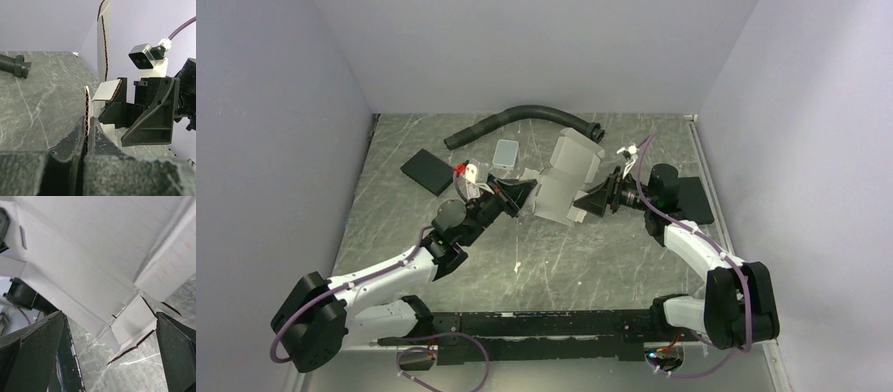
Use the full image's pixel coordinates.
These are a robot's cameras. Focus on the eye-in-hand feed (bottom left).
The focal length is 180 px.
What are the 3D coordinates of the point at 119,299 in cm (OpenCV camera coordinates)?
(2.0, 0.5, 16.1)

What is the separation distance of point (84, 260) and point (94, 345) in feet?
0.994

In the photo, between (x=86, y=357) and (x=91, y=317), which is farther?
(x=86, y=357)

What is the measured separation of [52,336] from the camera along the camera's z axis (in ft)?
0.415

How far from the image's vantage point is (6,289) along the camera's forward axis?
1.734 feet

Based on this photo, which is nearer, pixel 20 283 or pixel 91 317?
pixel 91 317

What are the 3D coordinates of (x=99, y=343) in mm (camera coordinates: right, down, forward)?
(4, 113, 409)

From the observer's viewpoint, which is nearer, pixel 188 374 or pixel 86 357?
pixel 188 374

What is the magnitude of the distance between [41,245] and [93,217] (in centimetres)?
7.1

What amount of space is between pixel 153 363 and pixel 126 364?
0.058 metres

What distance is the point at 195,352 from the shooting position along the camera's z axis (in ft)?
0.233

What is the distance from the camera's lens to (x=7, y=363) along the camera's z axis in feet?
0.253

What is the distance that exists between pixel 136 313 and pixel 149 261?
53mm

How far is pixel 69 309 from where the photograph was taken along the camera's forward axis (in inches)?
8.15

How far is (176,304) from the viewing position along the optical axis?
30.6 centimetres

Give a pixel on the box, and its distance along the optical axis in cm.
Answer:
(136, 326), 16.2 cm

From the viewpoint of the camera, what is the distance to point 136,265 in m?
0.131

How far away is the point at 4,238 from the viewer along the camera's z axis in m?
0.207
